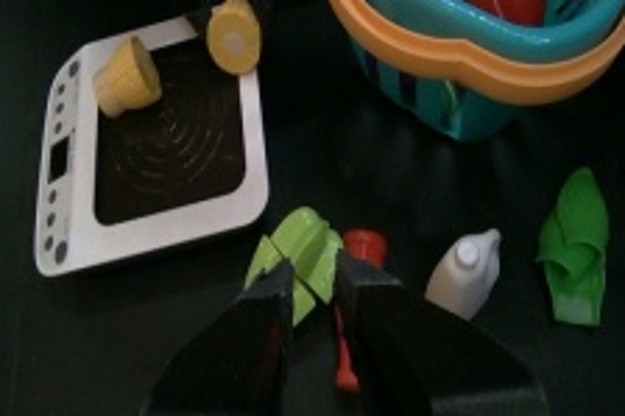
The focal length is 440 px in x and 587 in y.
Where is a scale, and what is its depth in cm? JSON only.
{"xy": [188, 168], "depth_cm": 31.1}
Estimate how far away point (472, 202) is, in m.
0.298
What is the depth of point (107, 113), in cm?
32.3
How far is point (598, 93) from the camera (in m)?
0.316
